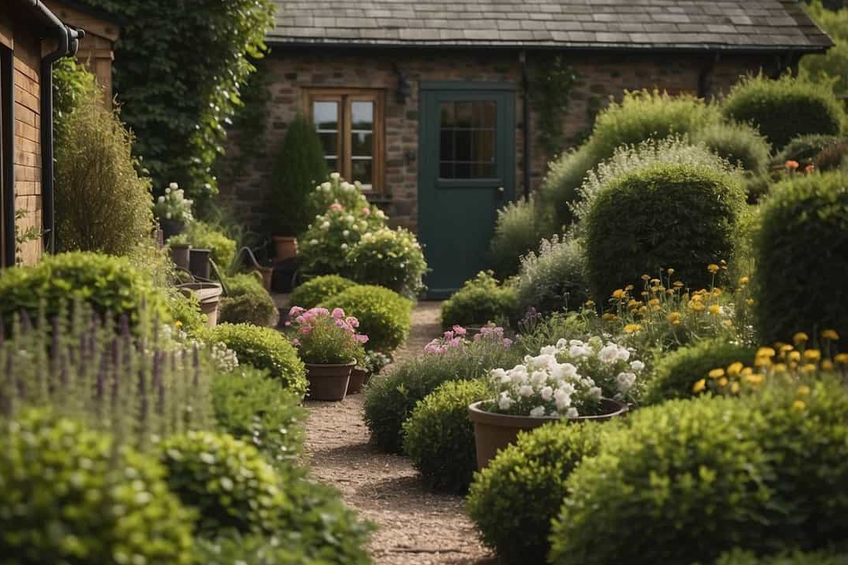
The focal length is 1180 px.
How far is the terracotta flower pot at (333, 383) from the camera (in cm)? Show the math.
Opposite edges: (305, 367), (353, 367)
Physical size ≈ 37.3 cm
Size in pixels = 353 - 305 = 48 px
Depth = focal length · physical size / size in pixels = 1180 · 37.3 / 48 = 917.0 cm
